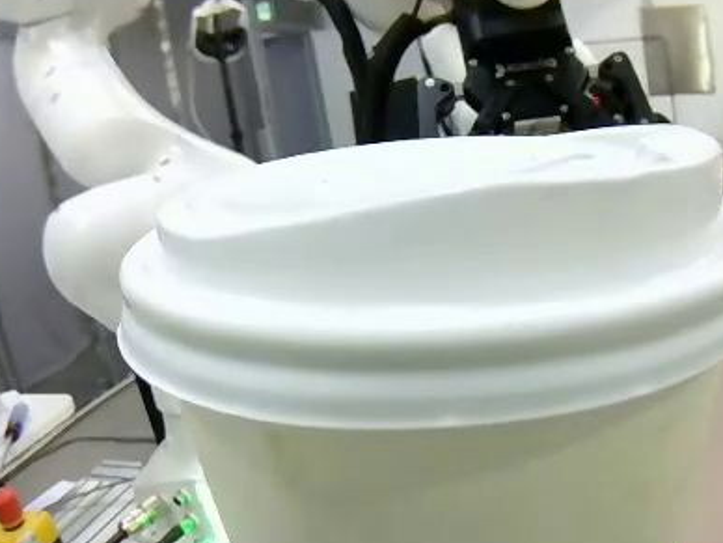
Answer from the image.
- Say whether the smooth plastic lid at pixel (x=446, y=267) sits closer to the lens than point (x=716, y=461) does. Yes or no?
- Yes.
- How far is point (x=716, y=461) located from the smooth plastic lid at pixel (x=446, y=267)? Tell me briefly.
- They're about 47.3 centimeters apart.
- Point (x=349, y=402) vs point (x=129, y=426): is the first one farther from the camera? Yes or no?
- No.
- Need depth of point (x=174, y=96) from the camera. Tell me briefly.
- It's about 450.4 centimeters away.
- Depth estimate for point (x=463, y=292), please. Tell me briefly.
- Maybe 6.3 centimeters.
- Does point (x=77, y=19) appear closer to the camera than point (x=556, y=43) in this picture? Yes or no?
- No.
